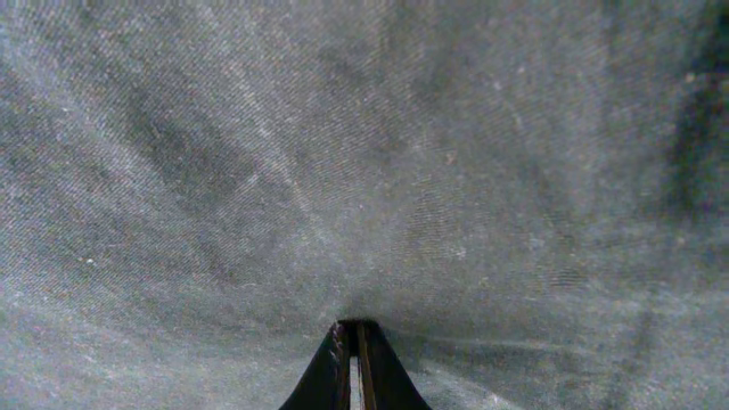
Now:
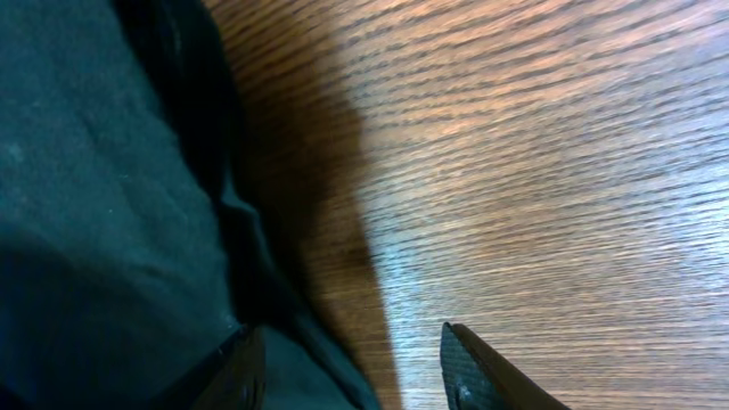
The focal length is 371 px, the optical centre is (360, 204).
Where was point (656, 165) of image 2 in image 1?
out of view
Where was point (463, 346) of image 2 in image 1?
on the gripper
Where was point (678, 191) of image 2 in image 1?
out of view
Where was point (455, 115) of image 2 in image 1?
out of view
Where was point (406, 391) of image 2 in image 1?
out of view
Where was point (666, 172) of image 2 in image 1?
out of view
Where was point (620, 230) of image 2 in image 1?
out of view
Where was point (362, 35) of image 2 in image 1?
out of view
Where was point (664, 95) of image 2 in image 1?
out of view
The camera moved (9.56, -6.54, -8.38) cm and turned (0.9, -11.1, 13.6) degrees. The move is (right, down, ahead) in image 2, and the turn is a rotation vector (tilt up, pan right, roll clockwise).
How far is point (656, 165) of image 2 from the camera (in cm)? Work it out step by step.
In image 1: out of view, so can't triangulate
Depth by eye ≈ 8.5 cm
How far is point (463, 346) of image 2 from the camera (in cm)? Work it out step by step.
In image 1: it moves with the camera, so can't triangulate
Depth by eye ≈ 7.8 cm
